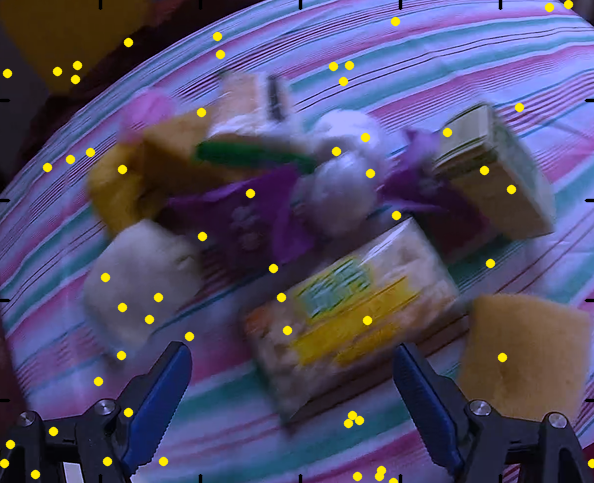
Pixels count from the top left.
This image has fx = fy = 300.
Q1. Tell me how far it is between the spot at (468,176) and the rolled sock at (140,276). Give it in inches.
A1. 6.4 inches

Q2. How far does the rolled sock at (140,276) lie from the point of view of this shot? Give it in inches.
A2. 5.4 inches

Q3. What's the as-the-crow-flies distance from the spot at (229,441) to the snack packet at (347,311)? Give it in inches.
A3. 3.8 inches

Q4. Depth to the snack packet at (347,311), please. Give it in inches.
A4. 5.0 inches

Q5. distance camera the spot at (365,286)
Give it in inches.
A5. 5.1 inches

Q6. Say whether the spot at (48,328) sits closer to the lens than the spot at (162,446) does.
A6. no

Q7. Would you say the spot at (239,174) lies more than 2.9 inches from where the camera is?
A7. yes

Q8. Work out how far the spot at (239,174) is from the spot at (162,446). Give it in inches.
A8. 6.5 inches

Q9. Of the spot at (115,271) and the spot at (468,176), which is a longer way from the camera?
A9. the spot at (115,271)

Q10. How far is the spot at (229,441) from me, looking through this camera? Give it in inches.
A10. 5.3 inches

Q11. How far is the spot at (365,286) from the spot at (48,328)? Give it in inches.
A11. 10.1 inches

